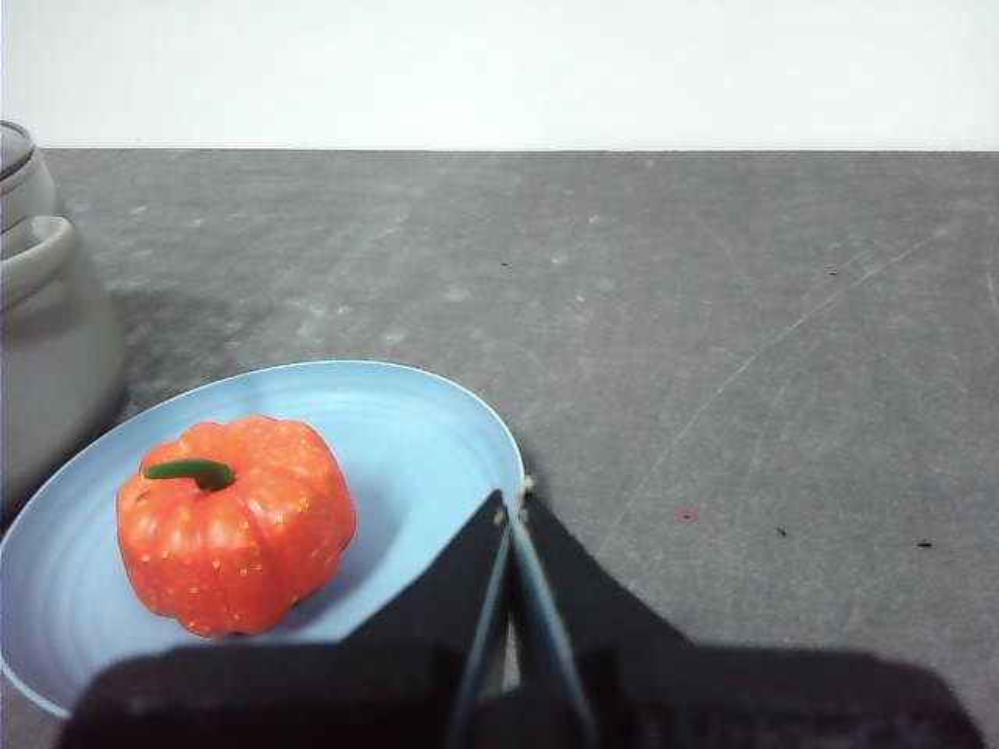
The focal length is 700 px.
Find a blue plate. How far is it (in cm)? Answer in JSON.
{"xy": [422, 448], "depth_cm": 33.3}
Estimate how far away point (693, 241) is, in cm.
52.7
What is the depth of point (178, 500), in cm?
23.6
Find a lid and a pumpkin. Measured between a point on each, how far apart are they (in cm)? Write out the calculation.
Lid: pixel (16, 141), depth ≈ 32.8 cm
Pumpkin: pixel (238, 521), depth ≈ 22.9 cm
Gap across the image ≈ 21.1 cm
Depth gap = 32.8 − 22.9 = 9.9 cm
Straight-line distance = √(gap across the image² + depth gap²) = √(21.1² + 9.9²) = 23.3 cm
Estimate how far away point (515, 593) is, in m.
0.11
